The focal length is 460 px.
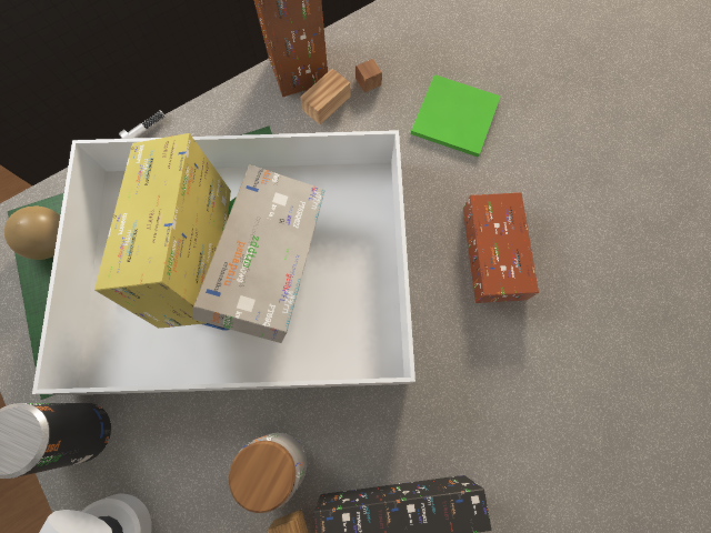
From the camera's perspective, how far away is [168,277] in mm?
412

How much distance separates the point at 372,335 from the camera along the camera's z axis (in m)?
0.569

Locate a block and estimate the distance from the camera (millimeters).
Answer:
(368, 76), 646 millimeters

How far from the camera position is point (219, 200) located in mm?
534

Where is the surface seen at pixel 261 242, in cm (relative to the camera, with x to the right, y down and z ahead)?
(-10.0, -2.5, 49.3)

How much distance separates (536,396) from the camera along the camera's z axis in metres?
0.551

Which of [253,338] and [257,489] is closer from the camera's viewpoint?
[257,489]

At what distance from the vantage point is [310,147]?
59.1 centimetres

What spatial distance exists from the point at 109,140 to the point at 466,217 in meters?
0.457

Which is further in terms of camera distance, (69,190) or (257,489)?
(69,190)

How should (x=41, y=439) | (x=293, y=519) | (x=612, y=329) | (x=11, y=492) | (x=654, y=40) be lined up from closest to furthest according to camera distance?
1. (x=41, y=439)
2. (x=293, y=519)
3. (x=612, y=329)
4. (x=654, y=40)
5. (x=11, y=492)

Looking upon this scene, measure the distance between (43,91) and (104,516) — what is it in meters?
0.813

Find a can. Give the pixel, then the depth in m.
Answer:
(50, 436), 0.432 m

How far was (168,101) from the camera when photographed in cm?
110.4

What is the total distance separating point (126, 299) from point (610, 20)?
777 millimetres

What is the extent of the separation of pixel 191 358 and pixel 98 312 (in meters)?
0.135

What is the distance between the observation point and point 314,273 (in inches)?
23.31

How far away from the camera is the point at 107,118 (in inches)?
41.02

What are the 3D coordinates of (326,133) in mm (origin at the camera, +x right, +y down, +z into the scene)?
(-36, -163, 567)

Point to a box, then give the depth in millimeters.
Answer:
(499, 248), 559 millimeters
